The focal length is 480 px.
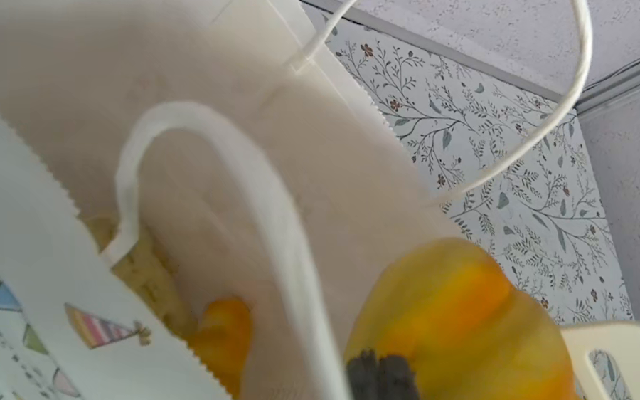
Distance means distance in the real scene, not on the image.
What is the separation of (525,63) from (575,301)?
14.60 inches

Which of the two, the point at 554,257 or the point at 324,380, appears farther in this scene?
the point at 554,257

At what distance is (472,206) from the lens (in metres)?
0.618

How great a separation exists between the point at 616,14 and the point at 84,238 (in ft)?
2.630

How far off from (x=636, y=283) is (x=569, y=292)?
0.228m

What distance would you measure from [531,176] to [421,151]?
23.2 centimetres

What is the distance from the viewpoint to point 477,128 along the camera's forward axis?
67.2 cm

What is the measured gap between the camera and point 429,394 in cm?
10.0

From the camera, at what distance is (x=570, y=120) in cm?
82.6

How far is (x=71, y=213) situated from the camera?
11.0 centimetres

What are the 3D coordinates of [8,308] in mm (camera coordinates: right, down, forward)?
(-91, 28, 161)

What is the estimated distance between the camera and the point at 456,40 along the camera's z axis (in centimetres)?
71.0

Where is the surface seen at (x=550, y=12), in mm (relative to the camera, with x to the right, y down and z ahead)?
(350, -266, 657)

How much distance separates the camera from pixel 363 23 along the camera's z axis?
606 millimetres

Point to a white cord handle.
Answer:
[304, 272]

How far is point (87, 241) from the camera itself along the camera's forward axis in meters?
0.112
